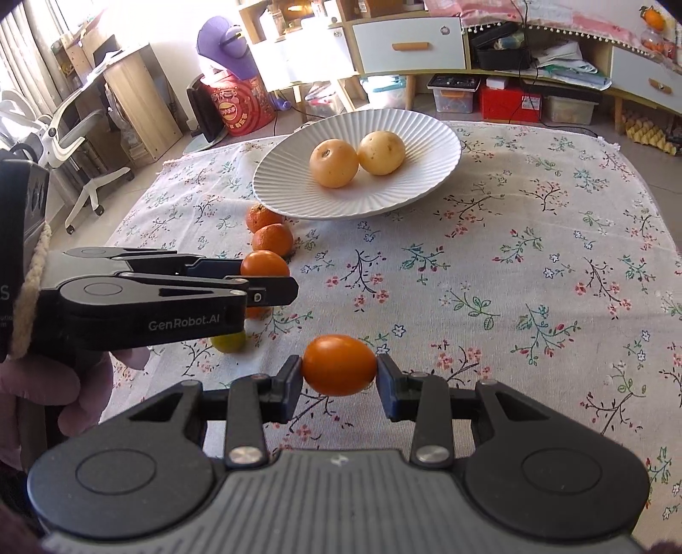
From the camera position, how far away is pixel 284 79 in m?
1.023

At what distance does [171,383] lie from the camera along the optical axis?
240mm

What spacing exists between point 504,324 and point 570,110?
1.155m

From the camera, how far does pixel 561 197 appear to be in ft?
0.811

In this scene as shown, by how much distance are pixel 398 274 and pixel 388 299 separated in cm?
2.5

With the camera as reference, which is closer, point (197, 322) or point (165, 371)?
point (197, 322)

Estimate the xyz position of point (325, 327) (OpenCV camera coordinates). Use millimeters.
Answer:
(-10, 28, 231)

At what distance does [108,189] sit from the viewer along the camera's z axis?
153.5 cm

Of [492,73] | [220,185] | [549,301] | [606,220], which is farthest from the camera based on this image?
[492,73]

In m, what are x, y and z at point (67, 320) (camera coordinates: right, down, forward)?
(-0.100, 0.012, 0.085)

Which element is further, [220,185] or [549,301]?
[220,185]

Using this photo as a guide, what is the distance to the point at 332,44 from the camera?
85.9 cm

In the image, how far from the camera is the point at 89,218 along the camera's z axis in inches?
55.80

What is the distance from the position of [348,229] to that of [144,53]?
6.407 ft

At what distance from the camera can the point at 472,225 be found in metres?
0.252

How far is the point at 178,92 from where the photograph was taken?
1.418 meters

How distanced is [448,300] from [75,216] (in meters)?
2.115

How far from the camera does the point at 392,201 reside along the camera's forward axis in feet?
0.807

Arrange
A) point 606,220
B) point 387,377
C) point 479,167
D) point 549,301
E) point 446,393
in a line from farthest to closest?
point 479,167 > point 606,220 > point 549,301 > point 387,377 > point 446,393

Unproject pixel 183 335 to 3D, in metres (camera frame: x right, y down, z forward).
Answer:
(-0.062, 0.019, 0.117)

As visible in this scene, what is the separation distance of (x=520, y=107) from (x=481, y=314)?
106.5cm

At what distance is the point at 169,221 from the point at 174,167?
7.70 inches

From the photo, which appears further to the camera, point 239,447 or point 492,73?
point 492,73
